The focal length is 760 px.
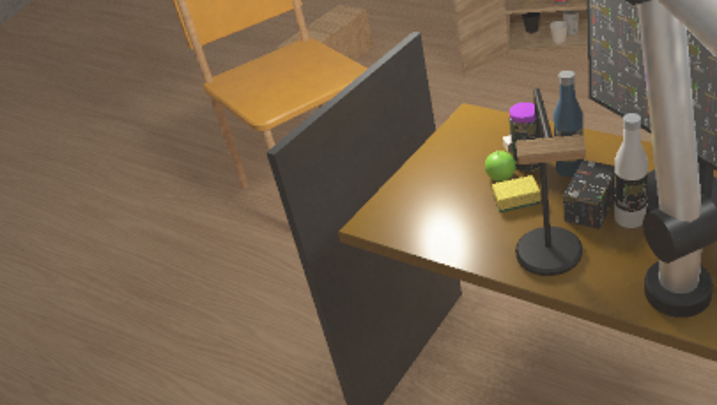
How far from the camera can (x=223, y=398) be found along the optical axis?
88.16 inches

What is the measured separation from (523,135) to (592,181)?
0.181 m

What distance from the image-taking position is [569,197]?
1.394m

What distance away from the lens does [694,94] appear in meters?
1.259

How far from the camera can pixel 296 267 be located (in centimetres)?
259.0

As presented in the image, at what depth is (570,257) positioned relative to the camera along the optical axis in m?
1.339

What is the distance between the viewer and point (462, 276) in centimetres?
140.8

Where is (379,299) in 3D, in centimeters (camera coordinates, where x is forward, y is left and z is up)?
(195.1, -5.8, -24.0)

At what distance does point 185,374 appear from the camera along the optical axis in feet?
7.680

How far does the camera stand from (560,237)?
4.536 ft

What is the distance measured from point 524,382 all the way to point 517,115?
2.823 ft

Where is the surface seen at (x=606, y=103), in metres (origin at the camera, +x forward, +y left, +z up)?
(1.506, -0.507, 0.201)

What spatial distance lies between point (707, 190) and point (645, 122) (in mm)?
176

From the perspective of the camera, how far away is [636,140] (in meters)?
1.281

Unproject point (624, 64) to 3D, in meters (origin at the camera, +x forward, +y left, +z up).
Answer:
(1.399, -0.509, 0.264)
